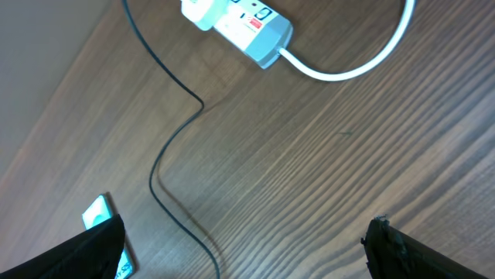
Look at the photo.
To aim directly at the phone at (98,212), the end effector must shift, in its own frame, down.
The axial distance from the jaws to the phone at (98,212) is 27 centimeters.
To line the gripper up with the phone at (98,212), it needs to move 25 centimeters left.
